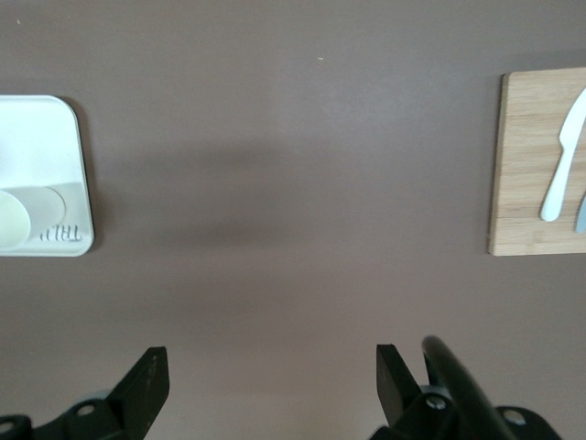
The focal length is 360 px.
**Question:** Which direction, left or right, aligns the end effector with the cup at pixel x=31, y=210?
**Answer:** left

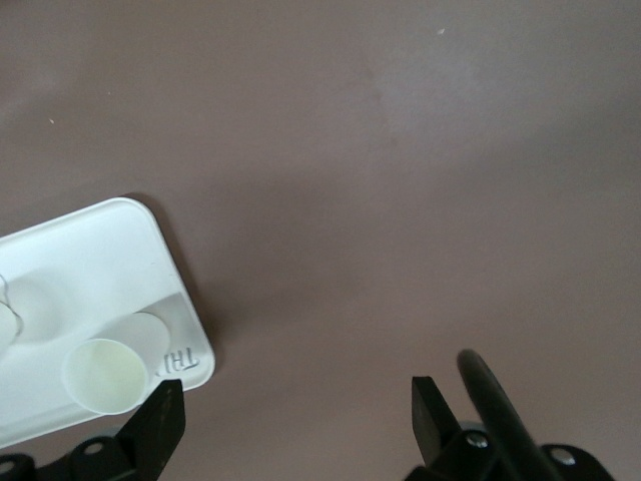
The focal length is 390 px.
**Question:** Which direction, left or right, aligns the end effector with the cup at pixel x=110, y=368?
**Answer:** left

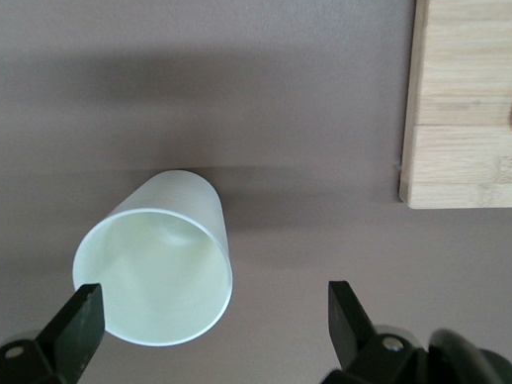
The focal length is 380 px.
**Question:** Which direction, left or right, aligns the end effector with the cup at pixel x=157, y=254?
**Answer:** left

